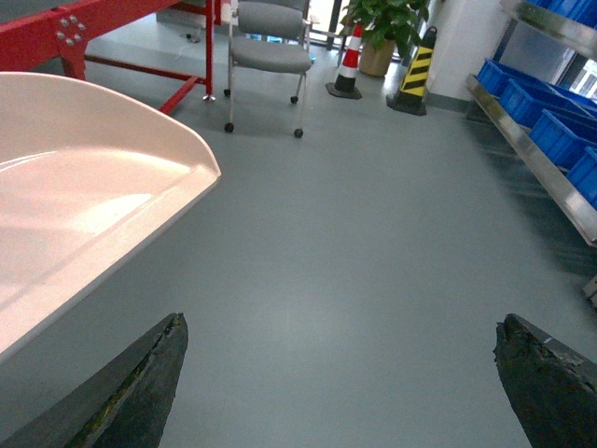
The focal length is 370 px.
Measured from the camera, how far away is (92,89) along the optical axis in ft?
0.923

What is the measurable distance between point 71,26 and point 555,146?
218.5 centimetres

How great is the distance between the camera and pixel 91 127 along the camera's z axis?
0.953 ft

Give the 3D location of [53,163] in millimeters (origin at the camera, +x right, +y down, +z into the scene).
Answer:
(-190, -51, 283)

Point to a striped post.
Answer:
(414,65)

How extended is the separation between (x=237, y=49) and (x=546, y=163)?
5.948 ft

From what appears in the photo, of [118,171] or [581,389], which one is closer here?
[581,389]

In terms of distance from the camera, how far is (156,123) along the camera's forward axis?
11.44 inches

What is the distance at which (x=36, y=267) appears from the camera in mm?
228

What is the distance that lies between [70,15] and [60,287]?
119.7cm

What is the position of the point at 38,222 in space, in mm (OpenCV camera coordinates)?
(-179, -6, 251)

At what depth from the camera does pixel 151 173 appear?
0.294m

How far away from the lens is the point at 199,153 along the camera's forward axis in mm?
295

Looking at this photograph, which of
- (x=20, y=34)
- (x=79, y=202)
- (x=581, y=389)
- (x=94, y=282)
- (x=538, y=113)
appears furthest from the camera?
(x=538, y=113)

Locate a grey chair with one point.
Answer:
[270,52]

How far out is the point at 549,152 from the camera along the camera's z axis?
6.503ft

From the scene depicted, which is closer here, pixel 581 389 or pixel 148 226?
pixel 581 389

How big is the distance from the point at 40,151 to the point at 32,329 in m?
0.157

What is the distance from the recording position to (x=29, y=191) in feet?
0.867
